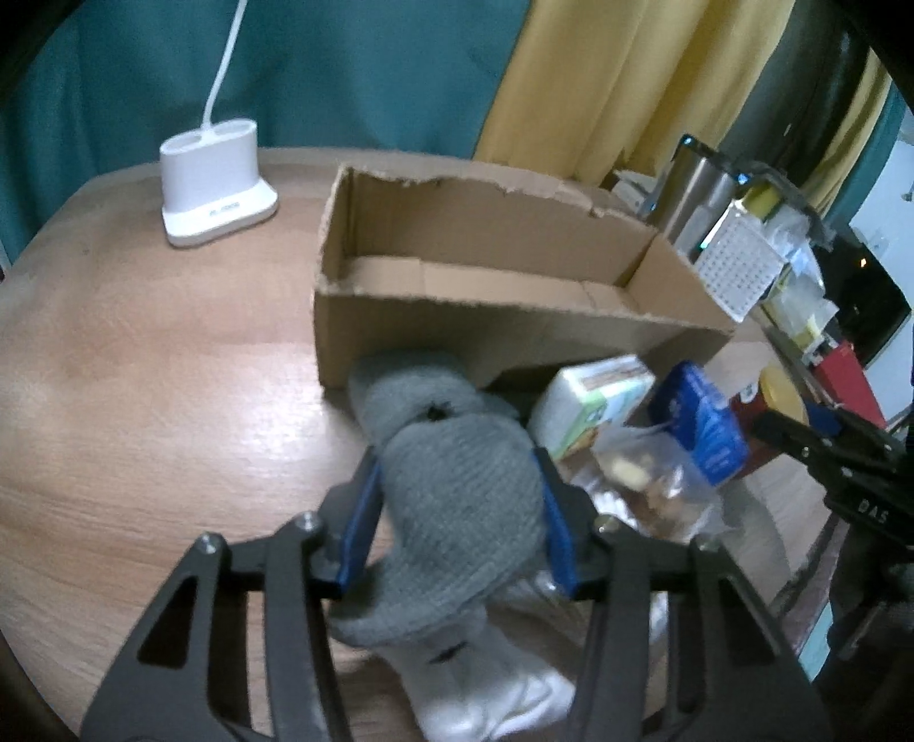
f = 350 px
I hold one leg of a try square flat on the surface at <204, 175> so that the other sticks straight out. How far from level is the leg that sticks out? 1°
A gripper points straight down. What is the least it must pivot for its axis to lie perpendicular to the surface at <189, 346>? 0°
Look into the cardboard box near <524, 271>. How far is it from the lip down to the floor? 65 mm
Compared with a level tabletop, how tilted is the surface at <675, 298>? 89°
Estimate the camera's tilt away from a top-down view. 40°
